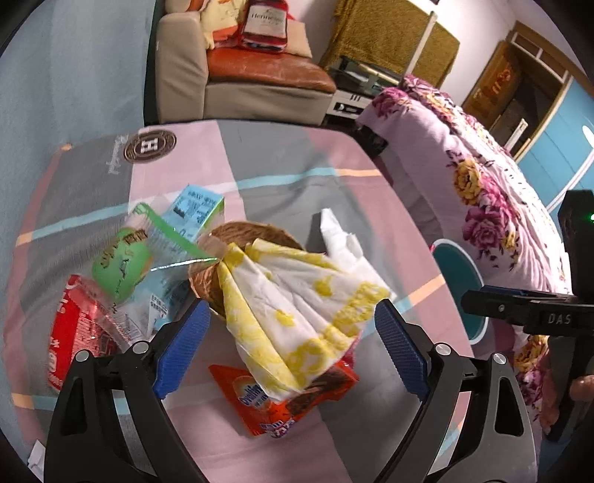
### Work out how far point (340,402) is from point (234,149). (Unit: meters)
roughly 0.330 meters

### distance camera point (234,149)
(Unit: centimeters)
roughly 29.9 centimeters

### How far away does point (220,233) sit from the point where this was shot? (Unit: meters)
roughly 0.194 meters

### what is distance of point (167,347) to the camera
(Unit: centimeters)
roughly 6.8 centimeters

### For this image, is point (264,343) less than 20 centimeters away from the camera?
yes

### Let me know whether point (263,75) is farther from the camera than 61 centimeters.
yes

